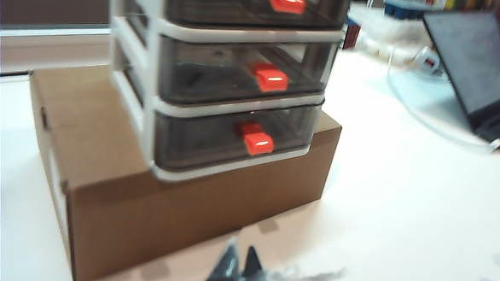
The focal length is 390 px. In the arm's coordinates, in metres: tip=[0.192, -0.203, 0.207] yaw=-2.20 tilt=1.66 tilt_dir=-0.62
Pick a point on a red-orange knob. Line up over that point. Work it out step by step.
Red-orange knob: pixel (271, 79)
Going straight down, the gripper lands: below the picture
Error right in the picture ≈ 0.005 m
Error up in the picture ≈ 0.160 m
Picture right, in the arm's axes = (cos(yaw), sin(yaw)) = (cos(-2.20), sin(-2.20)) = (-0.589, -0.808)
Picture up, in the arm's axes = (-sin(yaw), cos(yaw)) = (0.808, -0.589)
Move = error right × picture right + error up × picture up = 0.005 × (-0.589, -0.808) + 0.160 × (0.808, -0.589) = (0.126, -0.098) m
Target = tip + move = (0.192, -0.203) + (0.126, -0.098) = (0.318, -0.301) m
Length of the move = √(0.126² + (-0.098)²) = 0.160 m
Lined up to begin with (within 0.02 m)? 0.160 ≥ 0.02, so no
